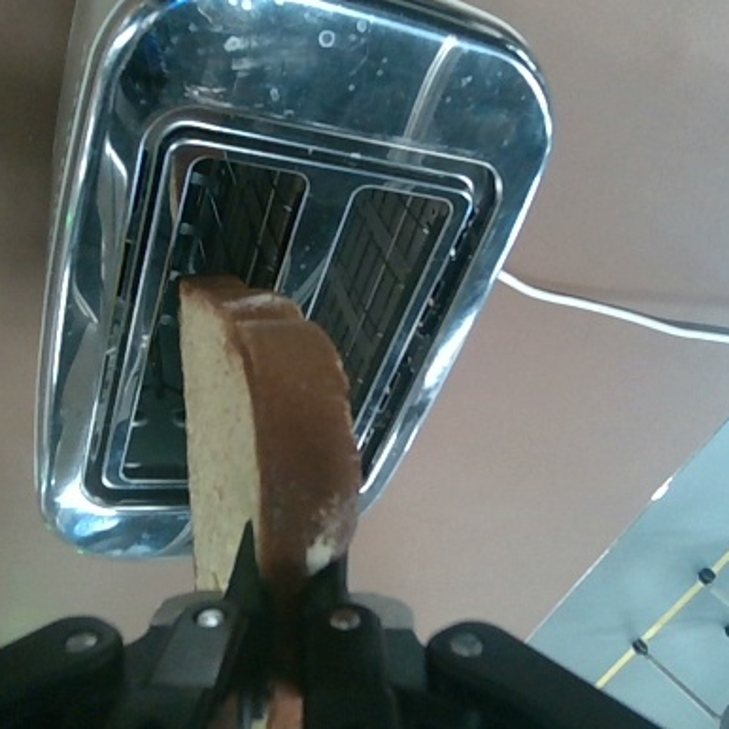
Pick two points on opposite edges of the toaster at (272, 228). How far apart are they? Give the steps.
Real size ~ 15.2 cm
Opposite edges: (53, 199), (502, 260)
Apparent size = sqrt((502 - 53)**2 + (260 - 199)**2) = 453 px
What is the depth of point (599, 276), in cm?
55.4
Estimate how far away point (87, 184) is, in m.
0.209
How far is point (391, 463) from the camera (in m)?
0.323
